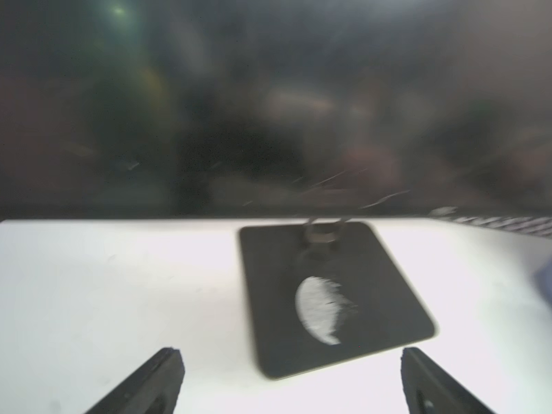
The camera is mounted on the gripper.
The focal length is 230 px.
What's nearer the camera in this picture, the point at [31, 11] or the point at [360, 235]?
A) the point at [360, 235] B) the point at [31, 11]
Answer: B) the point at [31, 11]
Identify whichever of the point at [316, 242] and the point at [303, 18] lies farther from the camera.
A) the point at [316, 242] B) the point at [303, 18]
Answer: A) the point at [316, 242]
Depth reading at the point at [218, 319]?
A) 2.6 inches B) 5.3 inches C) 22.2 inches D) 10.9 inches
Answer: D) 10.9 inches
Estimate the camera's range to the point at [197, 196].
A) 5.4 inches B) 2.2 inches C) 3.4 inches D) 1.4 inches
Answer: A) 5.4 inches
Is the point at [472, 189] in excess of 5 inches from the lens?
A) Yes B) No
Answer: A) Yes
